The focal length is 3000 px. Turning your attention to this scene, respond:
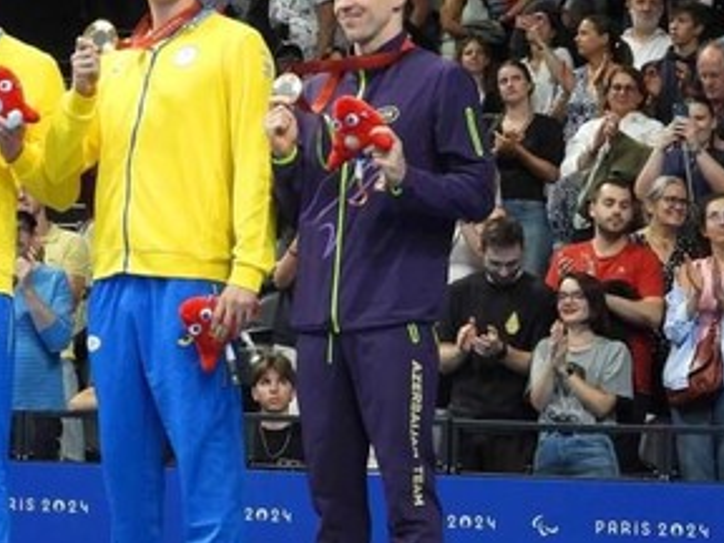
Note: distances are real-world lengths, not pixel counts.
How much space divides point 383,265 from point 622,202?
4.49m

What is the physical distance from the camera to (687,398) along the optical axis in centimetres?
1159

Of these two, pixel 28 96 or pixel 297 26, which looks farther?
pixel 297 26

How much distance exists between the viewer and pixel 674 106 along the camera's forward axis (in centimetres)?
1335

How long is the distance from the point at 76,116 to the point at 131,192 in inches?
9.9

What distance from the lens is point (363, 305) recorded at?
298 inches

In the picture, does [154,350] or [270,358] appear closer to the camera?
[154,350]

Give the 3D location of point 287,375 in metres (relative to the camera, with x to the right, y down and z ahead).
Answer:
(-0.29, 0.42, 11.93)

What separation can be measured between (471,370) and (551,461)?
595 millimetres

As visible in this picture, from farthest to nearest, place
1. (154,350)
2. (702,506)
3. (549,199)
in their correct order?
1. (549,199)
2. (702,506)
3. (154,350)

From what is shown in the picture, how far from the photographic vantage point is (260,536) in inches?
456

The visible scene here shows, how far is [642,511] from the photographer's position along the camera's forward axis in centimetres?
1120

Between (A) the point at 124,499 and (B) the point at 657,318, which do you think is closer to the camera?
(A) the point at 124,499

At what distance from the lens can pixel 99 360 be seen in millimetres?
7801

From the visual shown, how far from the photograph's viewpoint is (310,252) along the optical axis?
7722 mm

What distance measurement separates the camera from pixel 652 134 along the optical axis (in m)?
13.0

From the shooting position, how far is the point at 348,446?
7.61 m

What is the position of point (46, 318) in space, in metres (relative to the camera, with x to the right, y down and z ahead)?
(-1.27, 0.19, 12.04)

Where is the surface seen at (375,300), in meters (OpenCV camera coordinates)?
(0.03, 0.07, 7.56)

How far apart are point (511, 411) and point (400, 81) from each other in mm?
4170

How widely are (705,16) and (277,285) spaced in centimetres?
275

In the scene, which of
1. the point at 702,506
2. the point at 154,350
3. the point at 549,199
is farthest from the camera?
the point at 549,199

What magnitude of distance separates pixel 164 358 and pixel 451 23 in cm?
806
